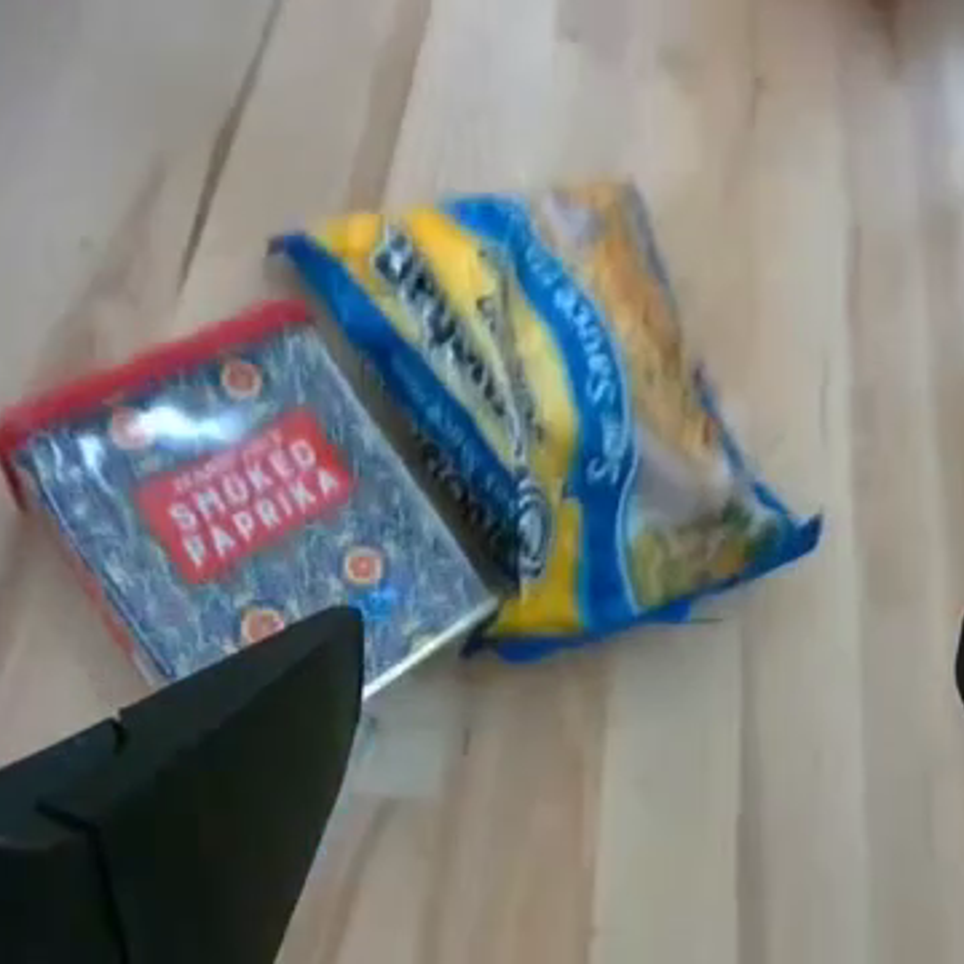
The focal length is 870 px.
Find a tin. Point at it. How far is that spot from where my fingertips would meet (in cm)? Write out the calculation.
Where the fingertips would meet: at (672, 643), depth ≈ 11.0 cm
Tin: at (231, 515), depth ≈ 16.6 cm
Ahead = object depth − fingertip depth = 16.6 − 11.0 = 5.6 cm
Right of the fingertips ≈ -7.9 cm
Down from the fingertips ≈ -1.4 cm
Total distance = √(ahead² + right² + down²) = √(5.6² + (-7.9)² + (-1.4)²) = 9.8 cm
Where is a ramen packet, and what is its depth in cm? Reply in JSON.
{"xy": [582, 405], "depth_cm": 22.5}
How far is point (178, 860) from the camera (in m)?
0.067
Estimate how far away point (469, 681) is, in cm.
22.2
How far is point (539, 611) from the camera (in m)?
0.201
